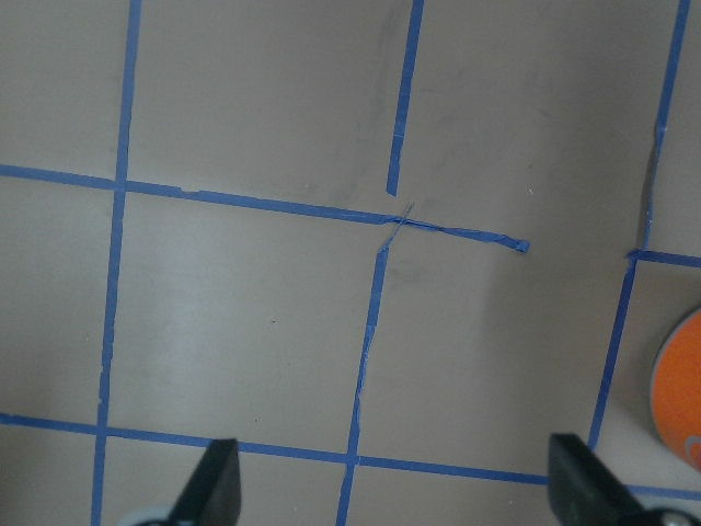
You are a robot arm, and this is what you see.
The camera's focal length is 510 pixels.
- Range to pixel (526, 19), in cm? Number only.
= 44.9
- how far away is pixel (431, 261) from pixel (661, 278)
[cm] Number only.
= 22.2
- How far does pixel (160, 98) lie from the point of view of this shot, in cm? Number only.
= 45.0
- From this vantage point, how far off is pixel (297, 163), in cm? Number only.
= 46.1
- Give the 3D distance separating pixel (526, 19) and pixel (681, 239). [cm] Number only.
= 25.2
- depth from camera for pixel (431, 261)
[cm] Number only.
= 47.7
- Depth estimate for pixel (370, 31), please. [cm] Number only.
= 44.7
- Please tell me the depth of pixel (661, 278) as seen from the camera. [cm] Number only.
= 48.5
